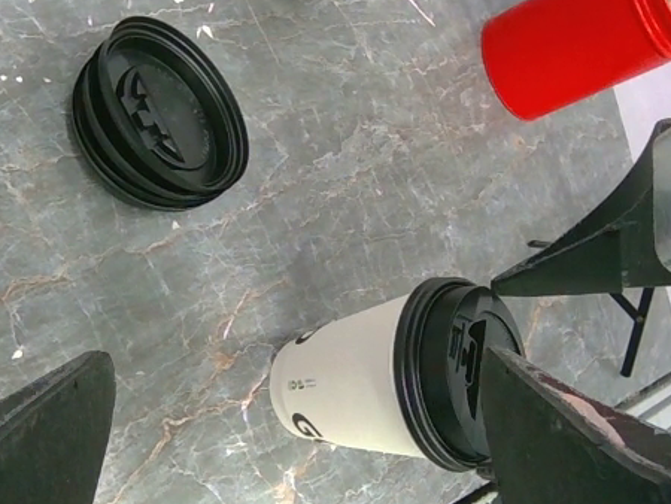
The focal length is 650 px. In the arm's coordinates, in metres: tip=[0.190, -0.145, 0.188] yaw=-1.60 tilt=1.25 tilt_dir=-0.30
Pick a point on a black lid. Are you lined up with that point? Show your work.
Black lid: pixel (158, 121)
Where the gripper would land if lowered straight down: (41, 409)
Error right in the picture ≈ 0.030 m
Error up in the picture ≈ 0.137 m
Picture right, in the arm's axes = (cos(yaw), sin(yaw)) = (cos(-1.60), sin(-1.60)) = (-0.029, -1.000)
Picture up, in the arm's axes = (-sin(yaw), cos(yaw)) = (1.000, -0.029)
Move = error right · picture right + error up · picture up = 0.030 · (-0.029, -1.000) + 0.137 · (1.000, -0.029) = (0.136, -0.034) m
New position = tip + move = (0.190, -0.145) + (0.136, -0.034) = (0.326, -0.179) m
Distance to move = √(0.136² + (-0.034)²) = 0.140 m
Lined up (within 0.02 m)? 0.140 ≥ 0.02, so no
